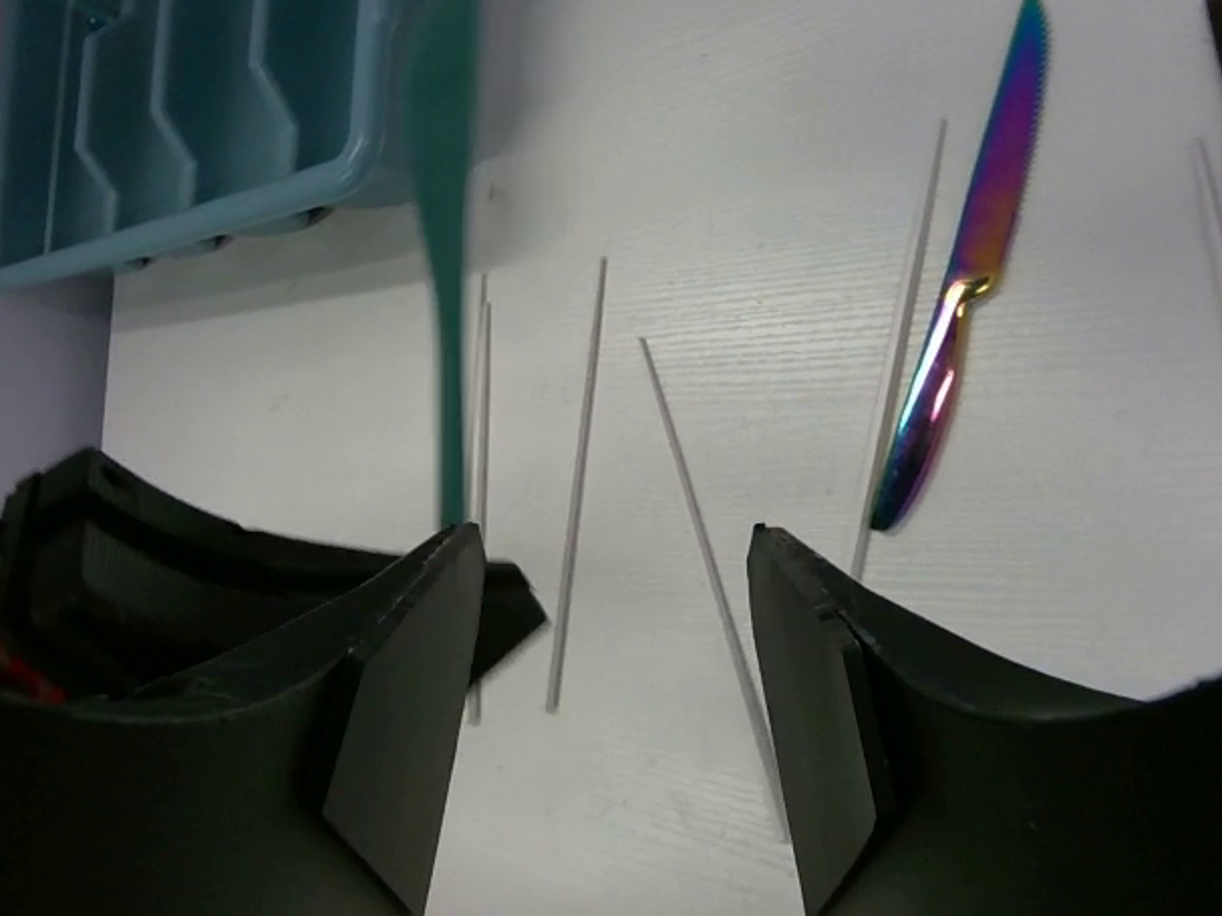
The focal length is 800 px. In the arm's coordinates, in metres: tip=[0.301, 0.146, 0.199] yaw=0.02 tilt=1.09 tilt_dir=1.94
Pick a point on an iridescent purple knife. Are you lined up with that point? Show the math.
Iridescent purple knife: pixel (1001, 174)
Going straight down, the gripper lands at: (898, 535)
Offset right in the picture ≈ 0.047 m
Offset up in the picture ≈ 0.135 m
Picture right, in the arm's axes = (cos(yaw), sin(yaw)) = (cos(0.02), sin(0.02)) = (1.000, 0.020)
Picture up, in the arm's axes = (-sin(yaw), cos(yaw)) = (-0.020, 1.000)
Move = offset right × picture right + offset up × picture up = 0.047 × (1.000, 0.020) + 0.135 × (-0.020, 1.000) = (0.044, 0.136) m
Goal = tip + move = (0.301, 0.146) + (0.044, 0.136) = (0.345, 0.282) m
Length of the move = √(0.044² + 0.136²) = 0.143 m
Lined up (within 0.02 m)? 0.143 ≥ 0.02, so no
